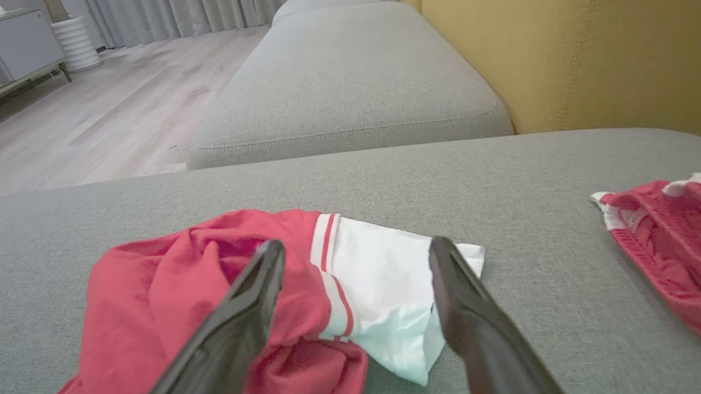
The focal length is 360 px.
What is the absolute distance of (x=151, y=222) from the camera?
1.133 ft

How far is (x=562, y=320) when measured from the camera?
0.210m

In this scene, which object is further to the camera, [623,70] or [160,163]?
[160,163]

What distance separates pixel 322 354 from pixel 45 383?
0.643 feet

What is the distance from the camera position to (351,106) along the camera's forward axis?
0.602 metres

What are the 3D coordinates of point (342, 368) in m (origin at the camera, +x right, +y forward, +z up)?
(-0.004, 0.159, -0.079)

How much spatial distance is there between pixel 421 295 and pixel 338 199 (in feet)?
0.450

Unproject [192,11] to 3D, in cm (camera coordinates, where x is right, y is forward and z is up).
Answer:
(-145.5, 336.9, 170.0)

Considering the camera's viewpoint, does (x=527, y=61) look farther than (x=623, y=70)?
Yes

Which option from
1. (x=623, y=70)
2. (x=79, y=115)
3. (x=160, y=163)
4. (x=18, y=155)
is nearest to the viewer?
(x=623, y=70)

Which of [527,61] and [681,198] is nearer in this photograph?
[681,198]

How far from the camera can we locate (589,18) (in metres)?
0.454

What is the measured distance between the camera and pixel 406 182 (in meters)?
0.352

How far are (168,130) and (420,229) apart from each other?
159.2 centimetres

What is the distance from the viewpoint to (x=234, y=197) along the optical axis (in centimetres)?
36.6

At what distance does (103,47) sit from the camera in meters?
3.504

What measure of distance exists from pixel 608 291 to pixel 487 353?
0.206 m

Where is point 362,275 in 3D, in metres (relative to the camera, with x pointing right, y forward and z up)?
(0.009, 0.245, -0.055)

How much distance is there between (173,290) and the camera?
17.0 cm

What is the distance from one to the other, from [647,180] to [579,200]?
8.0 cm

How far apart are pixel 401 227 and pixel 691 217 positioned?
0.201m

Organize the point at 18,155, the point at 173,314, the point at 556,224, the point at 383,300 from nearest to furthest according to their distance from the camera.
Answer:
the point at 173,314 < the point at 383,300 < the point at 556,224 < the point at 18,155

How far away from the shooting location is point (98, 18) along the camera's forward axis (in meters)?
3.350
